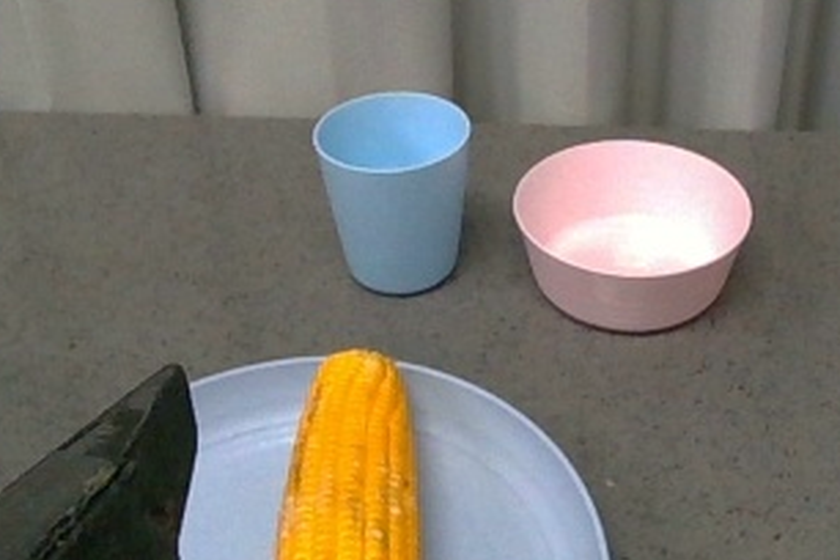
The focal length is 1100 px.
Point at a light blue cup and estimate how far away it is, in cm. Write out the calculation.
Location: (399, 245)
Edges: (391, 94), (391, 292)
Size in pixels = 292 - 94 = 198 px
True size: about 10.5 cm
Distance = focal length * true size / size in pixels = 1100 * 10.5 / 198 = 58.3 cm
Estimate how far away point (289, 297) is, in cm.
56.1
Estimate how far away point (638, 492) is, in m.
0.449
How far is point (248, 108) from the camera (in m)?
0.732
